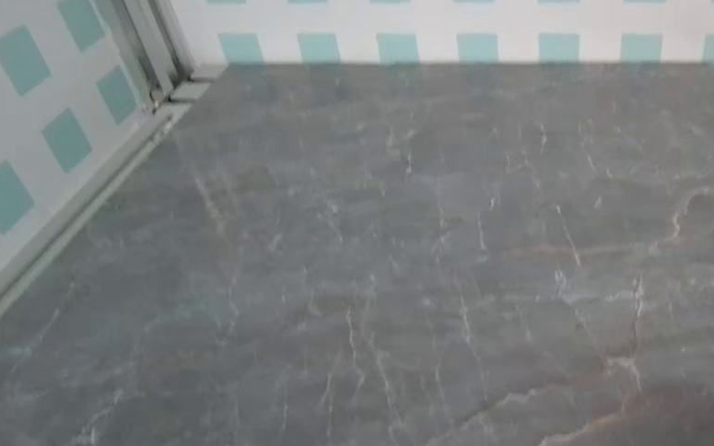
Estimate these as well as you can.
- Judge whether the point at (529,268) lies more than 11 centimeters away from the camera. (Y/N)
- Y.
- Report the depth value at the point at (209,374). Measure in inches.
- 10.2 inches.
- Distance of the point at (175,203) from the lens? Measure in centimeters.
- 36.1 centimeters.
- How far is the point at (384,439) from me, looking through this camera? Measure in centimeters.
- 21.5 centimeters.
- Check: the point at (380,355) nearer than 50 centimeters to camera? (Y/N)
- Y.
